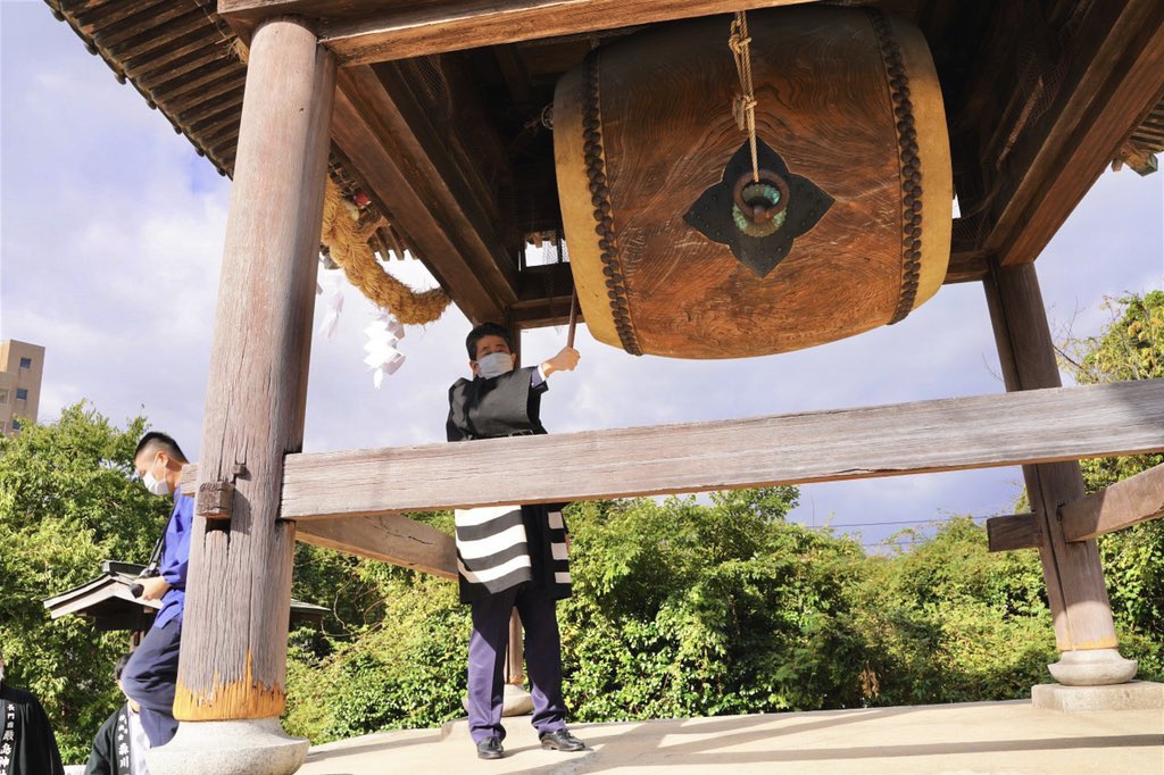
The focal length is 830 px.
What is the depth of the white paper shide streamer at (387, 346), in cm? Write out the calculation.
Opposite edges: (379, 313), (379, 389)
True size ~ 34.1 cm
Apparent size = 389 - 313 = 76 px
Depth = focal length * true size / apparent size = 830 * 34.1 / 76 = 372.4 cm
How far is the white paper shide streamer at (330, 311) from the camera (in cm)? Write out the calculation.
Opposite edges: (337, 276), (328, 339)
True size ~ 27.5 cm
Apparent size = sqrt((337 - 328)**2 + (339 - 276)**2) = 64 px
Depth = focal length * true size / apparent size = 830 * 27.5 / 64 = 356.6 cm
